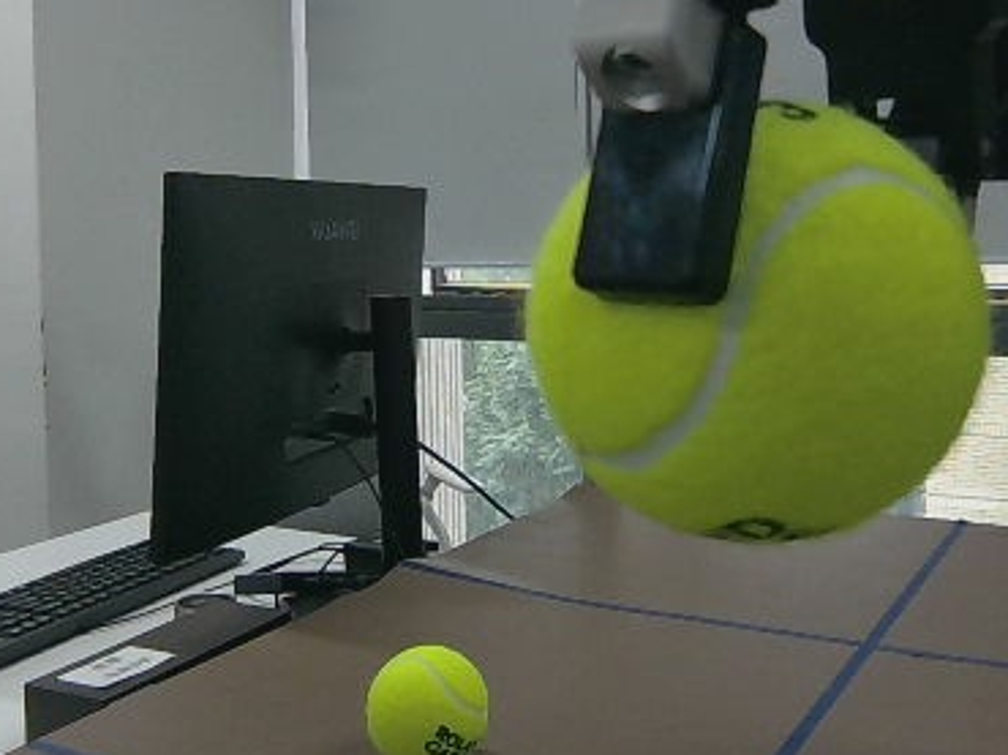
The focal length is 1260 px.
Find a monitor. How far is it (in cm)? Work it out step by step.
Location: (290, 276)
Endpoints: (286, 515), (298, 180)
Size in the image = √((298 − 286)² + (515 − 180)²) = 335 px
Real size ≈ 31.7 cm
Distance from the camera = focal length × real size / size in the image = 1260 × 31.7 / 335 = 119.2 cm
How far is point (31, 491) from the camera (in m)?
2.405
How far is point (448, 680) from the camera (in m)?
0.701
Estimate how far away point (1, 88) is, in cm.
237.5
